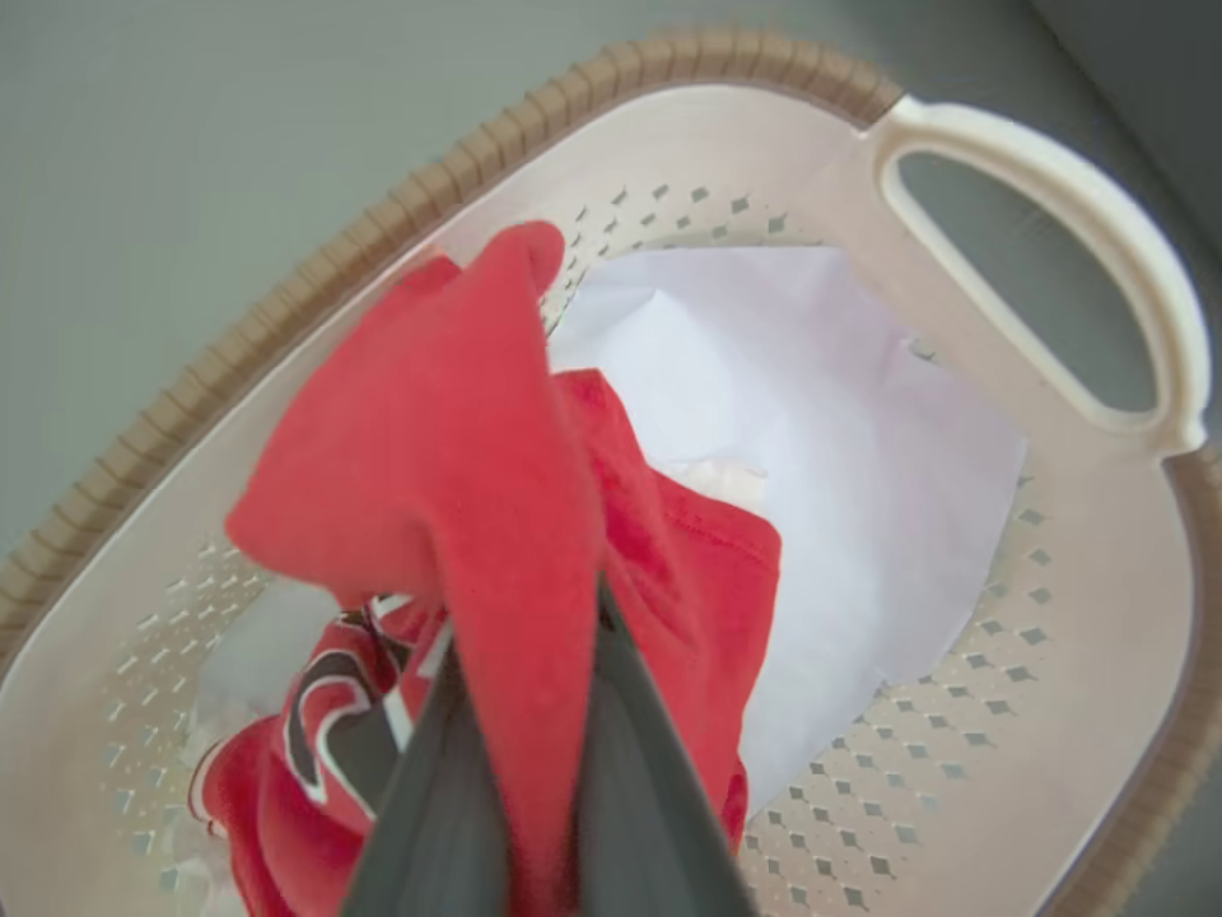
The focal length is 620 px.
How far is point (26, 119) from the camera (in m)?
0.29
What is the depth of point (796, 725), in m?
0.24
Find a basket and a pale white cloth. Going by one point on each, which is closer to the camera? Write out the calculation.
Basket: at (990, 800), depth ≈ 17.7 cm
Pale white cloth: at (770, 380), depth ≈ 24.1 cm
Comparison: 17.7 < 24.1
Closer to the camera: basket
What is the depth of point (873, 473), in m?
0.23
